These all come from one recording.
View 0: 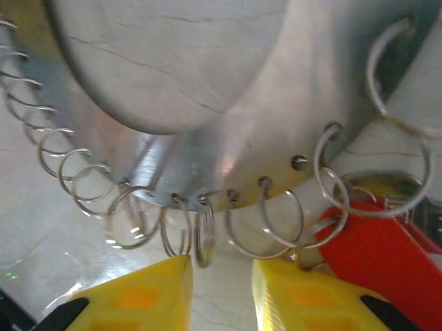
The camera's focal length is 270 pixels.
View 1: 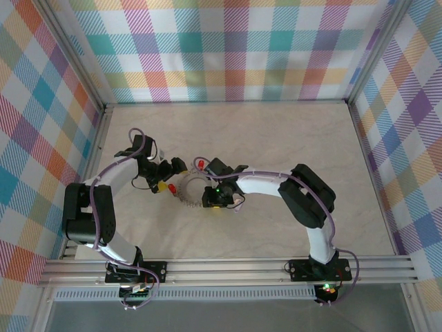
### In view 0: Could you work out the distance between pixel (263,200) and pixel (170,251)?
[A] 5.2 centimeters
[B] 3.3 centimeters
A

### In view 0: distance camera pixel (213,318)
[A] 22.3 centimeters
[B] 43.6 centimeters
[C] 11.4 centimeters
C

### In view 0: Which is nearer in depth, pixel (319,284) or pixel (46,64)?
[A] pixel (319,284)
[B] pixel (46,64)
A

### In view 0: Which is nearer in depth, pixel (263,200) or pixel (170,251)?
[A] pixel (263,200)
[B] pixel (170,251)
A

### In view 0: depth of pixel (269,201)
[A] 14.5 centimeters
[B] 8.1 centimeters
B

